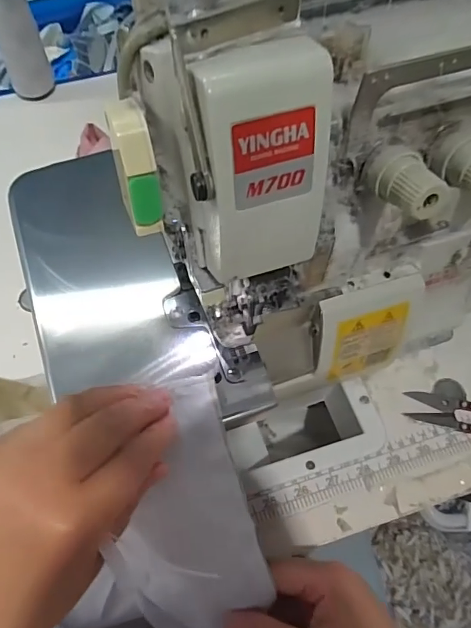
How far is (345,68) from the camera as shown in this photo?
21.7cm

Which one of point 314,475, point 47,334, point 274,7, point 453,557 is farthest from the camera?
point 453,557

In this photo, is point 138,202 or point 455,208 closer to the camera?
point 138,202

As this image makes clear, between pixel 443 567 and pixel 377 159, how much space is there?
1.00 metres

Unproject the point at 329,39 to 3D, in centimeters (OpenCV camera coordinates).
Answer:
(3.9, -11.5, 21.6)

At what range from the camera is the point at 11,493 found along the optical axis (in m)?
0.16

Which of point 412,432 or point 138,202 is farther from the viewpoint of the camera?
point 412,432

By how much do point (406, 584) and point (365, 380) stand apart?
0.74m

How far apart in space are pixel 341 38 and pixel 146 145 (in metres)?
0.10

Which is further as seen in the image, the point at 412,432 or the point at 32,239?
the point at 412,432

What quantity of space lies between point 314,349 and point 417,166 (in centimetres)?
13.2

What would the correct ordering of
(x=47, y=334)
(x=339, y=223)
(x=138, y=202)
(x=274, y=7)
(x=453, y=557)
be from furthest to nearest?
(x=453, y=557)
(x=47, y=334)
(x=339, y=223)
(x=138, y=202)
(x=274, y=7)

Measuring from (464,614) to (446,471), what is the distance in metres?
0.89

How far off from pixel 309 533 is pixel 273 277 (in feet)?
0.63

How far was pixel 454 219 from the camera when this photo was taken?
0.921ft

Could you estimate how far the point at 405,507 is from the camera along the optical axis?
0.33 m

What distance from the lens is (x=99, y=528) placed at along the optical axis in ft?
0.57

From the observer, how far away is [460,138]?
0.22 meters

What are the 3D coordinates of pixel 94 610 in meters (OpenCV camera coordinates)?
(-0.095, 0.199, 0.277)

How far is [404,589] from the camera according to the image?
0.87 meters

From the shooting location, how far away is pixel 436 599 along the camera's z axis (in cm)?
92.1

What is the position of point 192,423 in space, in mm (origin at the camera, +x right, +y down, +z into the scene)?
(-24, 61, 241)

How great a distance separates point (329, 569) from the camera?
26.3 cm
